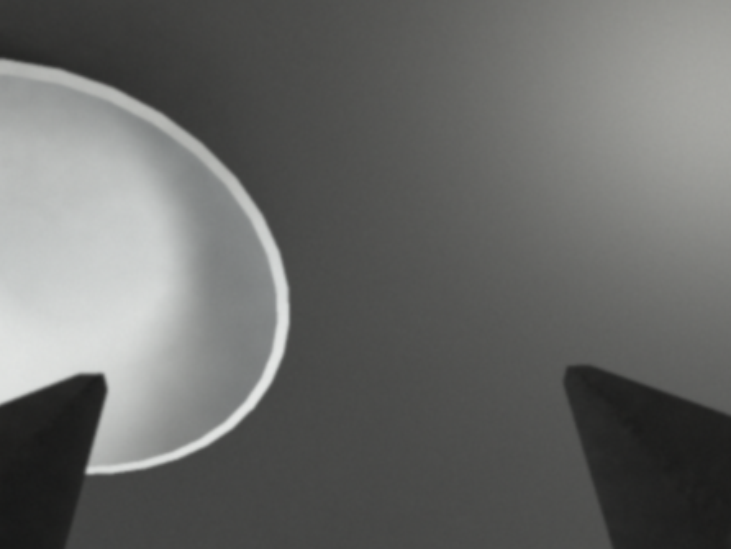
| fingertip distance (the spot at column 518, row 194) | 10.3cm. |
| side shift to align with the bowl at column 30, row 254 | 9.3cm left. |
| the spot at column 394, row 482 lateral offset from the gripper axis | 2.4cm right. |
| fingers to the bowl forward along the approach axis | 7.7cm. |
